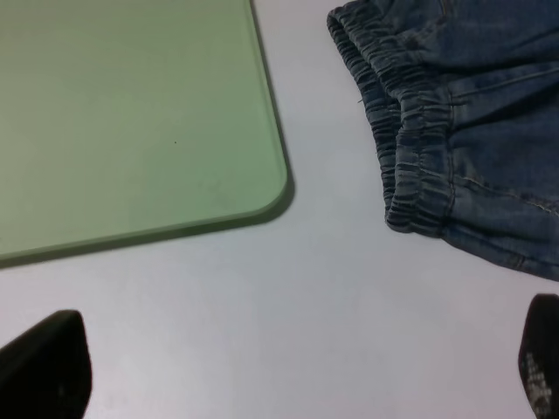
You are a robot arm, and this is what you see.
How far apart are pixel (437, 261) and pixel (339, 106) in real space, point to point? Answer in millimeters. 161 mm
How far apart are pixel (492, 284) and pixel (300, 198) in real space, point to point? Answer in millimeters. 151 mm
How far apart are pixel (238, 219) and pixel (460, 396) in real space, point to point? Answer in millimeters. 196 mm
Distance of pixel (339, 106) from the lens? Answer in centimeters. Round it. 46 cm
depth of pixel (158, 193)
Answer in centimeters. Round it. 42 cm
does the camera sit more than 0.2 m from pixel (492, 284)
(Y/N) Y
